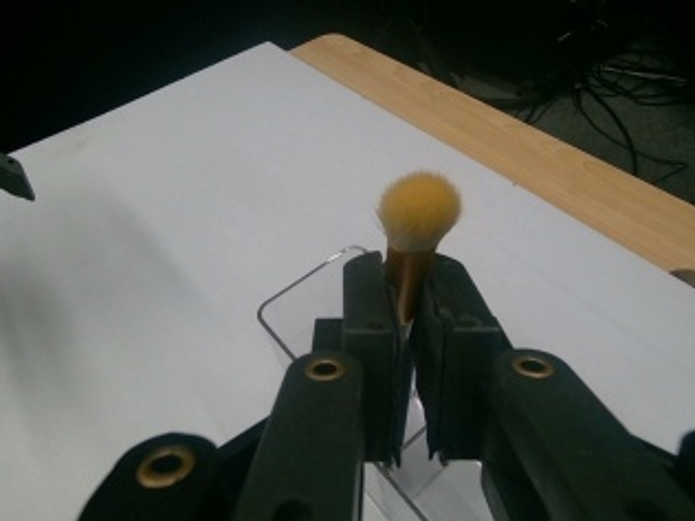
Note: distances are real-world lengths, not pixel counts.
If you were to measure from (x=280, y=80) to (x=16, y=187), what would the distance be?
348 millimetres

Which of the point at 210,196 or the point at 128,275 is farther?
the point at 210,196

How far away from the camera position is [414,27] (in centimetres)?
147.4

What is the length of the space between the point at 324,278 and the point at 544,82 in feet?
5.37

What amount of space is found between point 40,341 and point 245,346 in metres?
0.15

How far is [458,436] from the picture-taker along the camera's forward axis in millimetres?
79

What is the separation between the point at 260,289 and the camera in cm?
35.8

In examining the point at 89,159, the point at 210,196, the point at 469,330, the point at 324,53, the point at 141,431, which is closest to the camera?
the point at 469,330

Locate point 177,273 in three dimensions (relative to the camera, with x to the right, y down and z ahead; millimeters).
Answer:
(-133, 10, 377)

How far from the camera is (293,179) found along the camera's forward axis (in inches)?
17.33

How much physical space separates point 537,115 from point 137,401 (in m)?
1.63

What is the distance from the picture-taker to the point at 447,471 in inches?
10.16

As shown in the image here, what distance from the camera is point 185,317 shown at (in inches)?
13.71

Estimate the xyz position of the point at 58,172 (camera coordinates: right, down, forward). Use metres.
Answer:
(-0.290, -0.088, 0.483)

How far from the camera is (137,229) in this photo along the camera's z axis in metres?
0.42

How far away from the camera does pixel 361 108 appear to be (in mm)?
505

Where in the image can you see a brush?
(418, 216)

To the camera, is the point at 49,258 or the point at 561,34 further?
the point at 561,34
